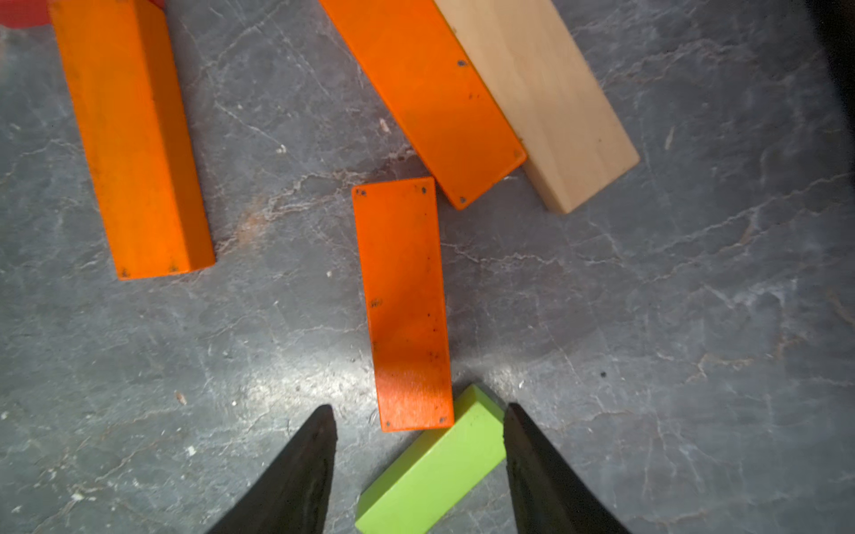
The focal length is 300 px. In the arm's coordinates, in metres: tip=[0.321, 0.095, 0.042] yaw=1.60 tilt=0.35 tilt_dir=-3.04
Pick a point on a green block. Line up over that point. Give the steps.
Green block: pixel (435, 475)
Where the gripper would land: (423, 390)
Offset right in the picture ≈ 0.005 m
Offset up in the picture ≈ -0.037 m
Picture right, in the arm's axes = (cos(yaw), sin(yaw)) = (cos(1.60), sin(1.60)) = (-0.029, 1.000)
Picture up, in the arm's axes = (-sin(yaw), cos(yaw)) = (-1.000, -0.029)
Move = offset right × picture right + offset up × picture up = 0.005 × (-0.029, 1.000) + (-0.037) × (-1.000, -0.029) = (0.037, 0.006) m
Goal = tip + move = (0.321, 0.095) + (0.037, 0.006) = (0.358, 0.101) m
Distance to move = √(0.037² + 0.006²) = 0.037 m
Lined up already (within 0.02 m)? 0.037 ≥ 0.02, so no
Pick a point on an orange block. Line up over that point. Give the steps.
Orange block: pixel (405, 301)
Where the gripper would land: (423, 390)
Offset right in the picture ≈ -0.007 m
Offset up in the picture ≈ 0.034 m
Picture right, in the arm's axes = (cos(yaw), sin(yaw)) = (cos(1.60), sin(1.60)) = (-0.029, 1.000)
Picture up, in the arm's axes = (-sin(yaw), cos(yaw)) = (-1.000, -0.029)
Move = offset right × picture right + offset up × picture up = -0.007 × (-0.029, 1.000) + 0.034 × (-1.000, -0.029) = (-0.034, -0.008) m
Goal = tip + move = (0.321, 0.095) + (-0.034, -0.008) = (0.287, 0.087) m
Distance to move = √((-0.034)² + (-0.008)²) = 0.035 m
Lined up already (within 0.02 m)? 0.035 ≥ 0.02, so no
